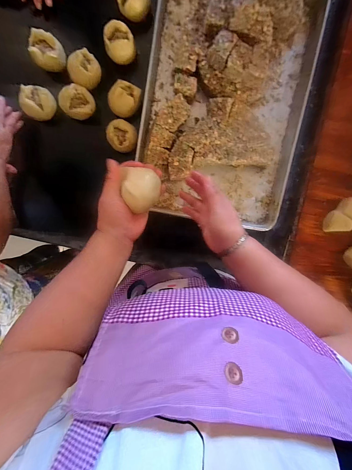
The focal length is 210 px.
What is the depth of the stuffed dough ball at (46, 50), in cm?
50.5
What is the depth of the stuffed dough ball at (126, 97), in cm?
53.6
